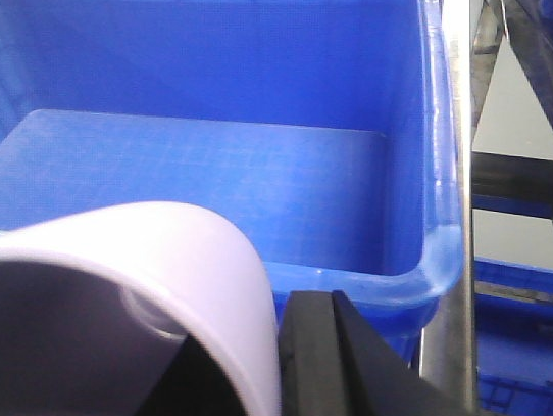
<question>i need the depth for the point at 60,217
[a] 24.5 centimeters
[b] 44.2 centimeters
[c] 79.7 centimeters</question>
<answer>b</answer>
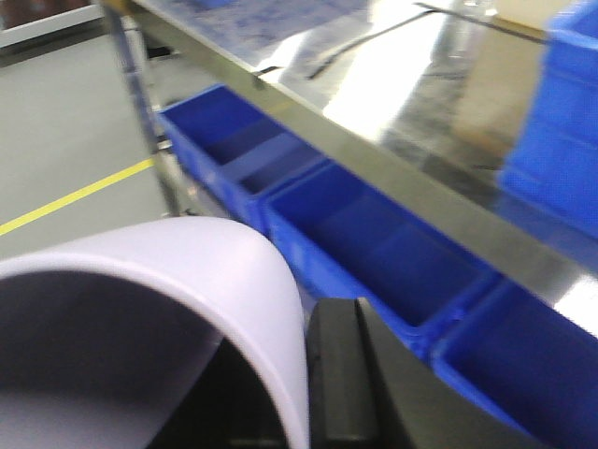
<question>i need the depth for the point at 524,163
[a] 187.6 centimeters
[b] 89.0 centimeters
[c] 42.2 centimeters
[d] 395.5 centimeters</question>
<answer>c</answer>
